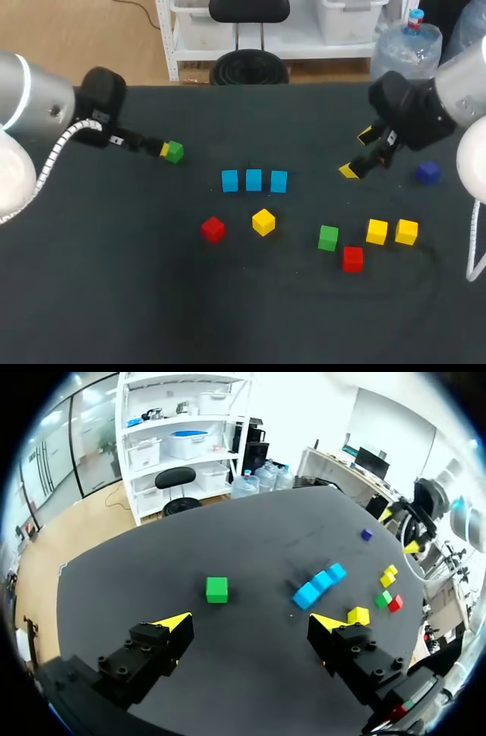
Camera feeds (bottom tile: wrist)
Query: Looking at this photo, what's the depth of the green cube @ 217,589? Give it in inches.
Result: Approx. 8.8 inches
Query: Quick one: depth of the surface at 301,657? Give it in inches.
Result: Approx. 7.8 inches
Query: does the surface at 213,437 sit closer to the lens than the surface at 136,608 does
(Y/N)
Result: N
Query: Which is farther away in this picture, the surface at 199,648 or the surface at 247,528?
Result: The surface at 247,528
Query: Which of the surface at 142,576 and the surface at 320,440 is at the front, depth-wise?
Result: The surface at 142,576
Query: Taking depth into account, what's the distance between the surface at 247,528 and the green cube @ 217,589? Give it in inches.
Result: Approx. 7.5 inches
